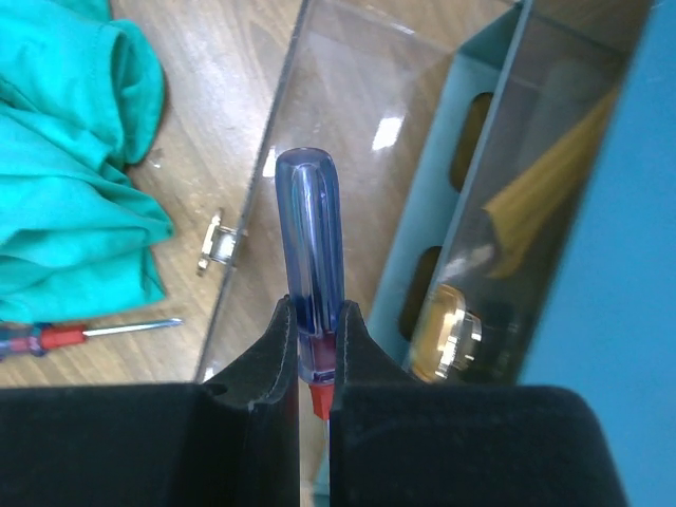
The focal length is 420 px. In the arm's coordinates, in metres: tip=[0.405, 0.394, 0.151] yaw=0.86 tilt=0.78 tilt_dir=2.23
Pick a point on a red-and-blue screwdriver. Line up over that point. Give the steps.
Red-and-blue screwdriver: pixel (306, 232)
Where the gripper would land: (324, 310)
Offset right in the picture ~ -0.008 m
Offset up in the picture ~ 0.029 m
Picture right, in the arm's axes = (cos(yaw), sin(yaw)) = (cos(0.86), sin(0.86)) = (0.652, 0.758)
Picture up, in the arm's axes = (-sin(yaw), cos(yaw)) = (-0.758, 0.652)
Move = offset right * picture right + offset up * picture up = -0.008 * (0.652, 0.758) + 0.029 * (-0.758, 0.652) = (-0.027, 0.013) m
Goal = tip + move = (0.405, 0.394) + (-0.027, 0.013) = (0.378, 0.407) m
Length of the move = sqrt((-0.027)**2 + 0.013**2) = 0.030 m
Lined up already (within 0.02 m)? 0.030 >= 0.02, so no
